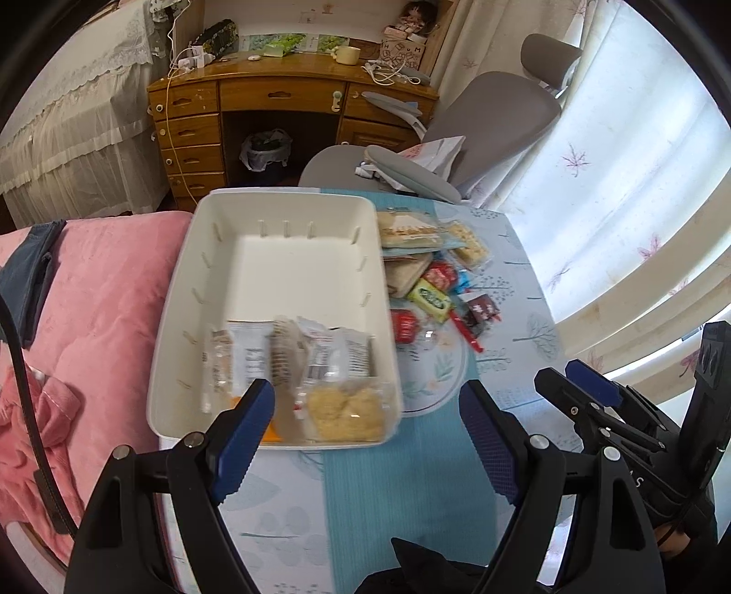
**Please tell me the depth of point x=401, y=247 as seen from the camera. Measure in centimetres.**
39.2

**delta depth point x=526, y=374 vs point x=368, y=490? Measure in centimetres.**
11.7

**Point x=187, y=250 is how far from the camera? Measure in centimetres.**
28.8

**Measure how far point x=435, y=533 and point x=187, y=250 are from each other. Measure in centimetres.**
46.7

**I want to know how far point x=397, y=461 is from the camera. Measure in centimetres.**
30.1

